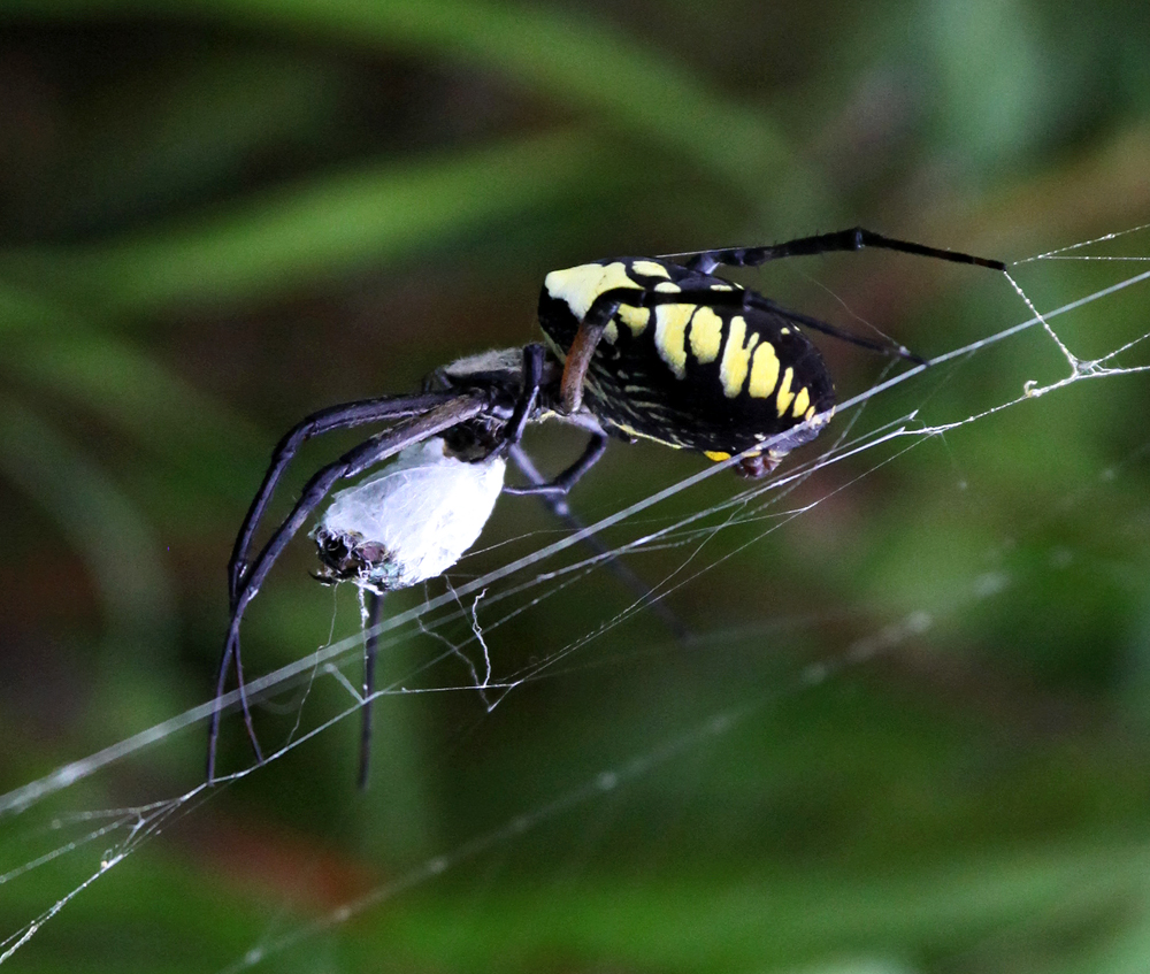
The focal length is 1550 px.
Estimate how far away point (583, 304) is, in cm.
8.9
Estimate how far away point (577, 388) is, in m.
0.09
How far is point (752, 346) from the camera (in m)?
0.08
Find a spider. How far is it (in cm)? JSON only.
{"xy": [575, 377], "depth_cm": 9.1}
